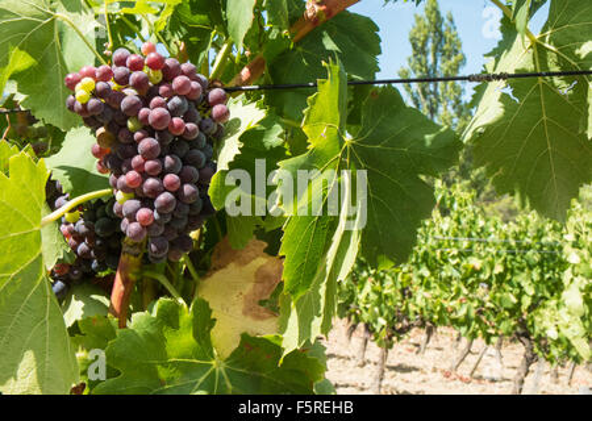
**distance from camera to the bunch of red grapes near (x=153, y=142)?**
Around 674 millimeters

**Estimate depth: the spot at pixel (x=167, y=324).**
Around 709 millimeters

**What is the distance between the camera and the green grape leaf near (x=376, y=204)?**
Around 752 millimeters

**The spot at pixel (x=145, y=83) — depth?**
Around 681 millimeters

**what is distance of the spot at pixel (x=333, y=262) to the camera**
Around 689 millimeters

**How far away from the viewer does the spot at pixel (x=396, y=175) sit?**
Around 750 millimeters

